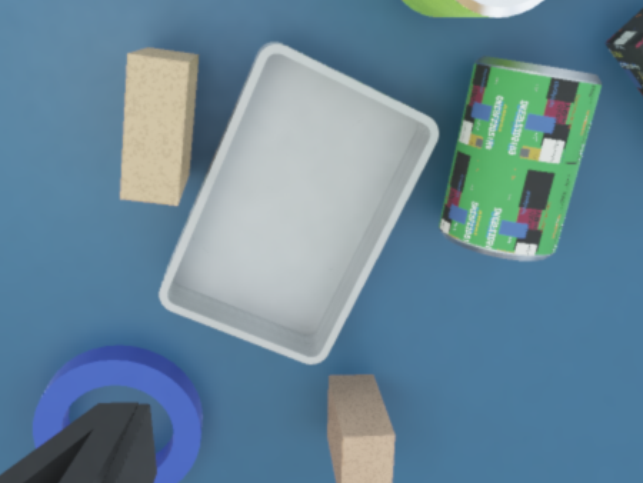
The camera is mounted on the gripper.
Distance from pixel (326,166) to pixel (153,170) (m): 0.13 m
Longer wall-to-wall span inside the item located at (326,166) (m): 0.16 m
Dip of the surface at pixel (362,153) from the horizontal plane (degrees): 0°
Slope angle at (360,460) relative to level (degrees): 0°
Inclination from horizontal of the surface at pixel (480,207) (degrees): 42°
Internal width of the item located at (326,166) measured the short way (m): 0.11 m
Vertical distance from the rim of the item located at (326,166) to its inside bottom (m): 0.04 m
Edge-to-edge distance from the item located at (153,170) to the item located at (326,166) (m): 0.01 m
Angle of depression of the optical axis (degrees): 73°
